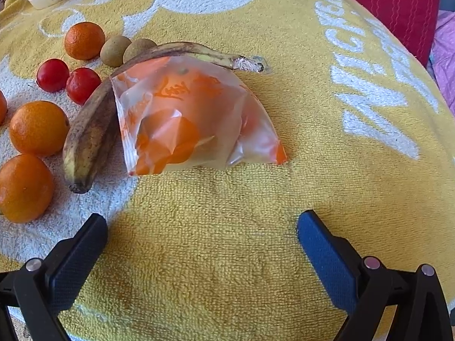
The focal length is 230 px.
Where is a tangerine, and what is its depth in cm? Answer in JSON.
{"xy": [22, 188], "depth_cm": 9.4}
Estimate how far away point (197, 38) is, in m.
0.195
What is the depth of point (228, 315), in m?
0.080
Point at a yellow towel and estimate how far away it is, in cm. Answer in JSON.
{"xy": [204, 283], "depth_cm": 9.0}
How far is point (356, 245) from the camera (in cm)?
9.3
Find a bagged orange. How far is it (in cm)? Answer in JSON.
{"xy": [185, 112], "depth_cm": 9.0}
